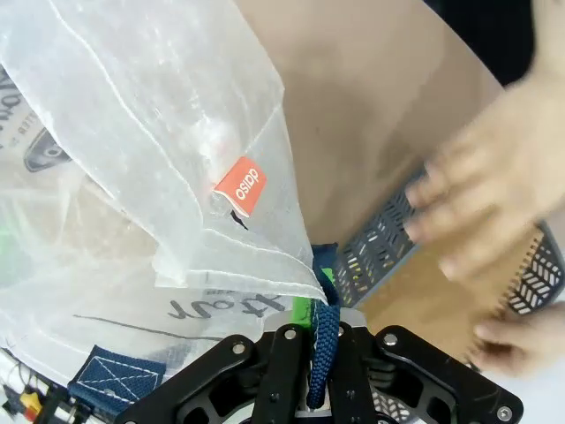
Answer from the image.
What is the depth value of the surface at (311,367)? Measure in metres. The depth is 0.091 m.
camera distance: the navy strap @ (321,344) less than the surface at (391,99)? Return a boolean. true
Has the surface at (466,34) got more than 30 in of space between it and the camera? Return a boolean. false
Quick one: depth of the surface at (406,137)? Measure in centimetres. It's roughly 35.0 cm from the lens.
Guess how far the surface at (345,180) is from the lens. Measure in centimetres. Its depth is about 36.9 cm.
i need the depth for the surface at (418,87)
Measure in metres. I'd estimate 0.328 m.
